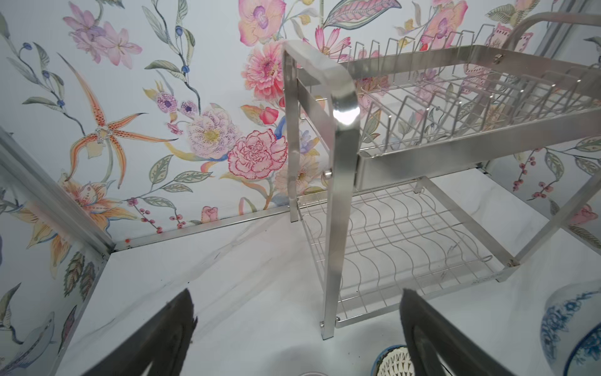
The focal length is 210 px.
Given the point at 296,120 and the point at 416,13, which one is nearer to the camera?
the point at 296,120

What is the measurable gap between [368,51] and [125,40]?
46.2 centimetres

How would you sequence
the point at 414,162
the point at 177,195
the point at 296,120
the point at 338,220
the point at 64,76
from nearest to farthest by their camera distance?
the point at 414,162 < the point at 338,220 < the point at 296,120 < the point at 64,76 < the point at 177,195

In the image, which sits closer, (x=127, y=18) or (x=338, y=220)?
(x=338, y=220)

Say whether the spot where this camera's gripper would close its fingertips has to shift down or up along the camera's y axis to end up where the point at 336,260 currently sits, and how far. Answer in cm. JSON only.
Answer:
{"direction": "down", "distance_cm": 2.7}

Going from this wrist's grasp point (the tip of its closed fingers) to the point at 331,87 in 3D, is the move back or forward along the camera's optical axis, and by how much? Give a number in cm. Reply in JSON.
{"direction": "forward", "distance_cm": 4.6}

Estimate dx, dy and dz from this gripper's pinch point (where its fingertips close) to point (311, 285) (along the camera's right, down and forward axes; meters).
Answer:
(0.032, 0.155, 0.359)

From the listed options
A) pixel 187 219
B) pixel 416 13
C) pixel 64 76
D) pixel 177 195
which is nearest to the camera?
pixel 64 76

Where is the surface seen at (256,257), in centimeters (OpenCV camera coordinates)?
(-10.0, 16.8, 50.9)

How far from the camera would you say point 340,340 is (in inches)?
14.94

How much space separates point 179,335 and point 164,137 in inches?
18.70

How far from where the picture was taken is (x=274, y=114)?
49.8cm

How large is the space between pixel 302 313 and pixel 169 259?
346mm

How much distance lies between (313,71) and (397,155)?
88 mm

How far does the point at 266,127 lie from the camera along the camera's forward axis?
1.673 feet

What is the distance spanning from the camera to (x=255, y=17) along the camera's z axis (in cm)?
38.3

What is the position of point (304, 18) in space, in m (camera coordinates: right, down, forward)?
(0.013, -0.295, 0.403)

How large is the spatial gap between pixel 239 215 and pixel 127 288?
0.295 m

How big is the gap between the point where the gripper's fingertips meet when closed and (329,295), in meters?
0.202

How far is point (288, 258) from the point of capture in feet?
1.648

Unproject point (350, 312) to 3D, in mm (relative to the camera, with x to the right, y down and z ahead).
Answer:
(102, 236, 410)

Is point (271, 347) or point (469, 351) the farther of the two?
point (271, 347)

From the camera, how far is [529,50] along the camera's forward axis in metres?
0.540

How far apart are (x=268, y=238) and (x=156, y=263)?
273 millimetres

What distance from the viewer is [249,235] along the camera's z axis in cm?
55.7

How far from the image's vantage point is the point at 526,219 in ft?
1.788

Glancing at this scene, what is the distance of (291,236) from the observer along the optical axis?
548mm
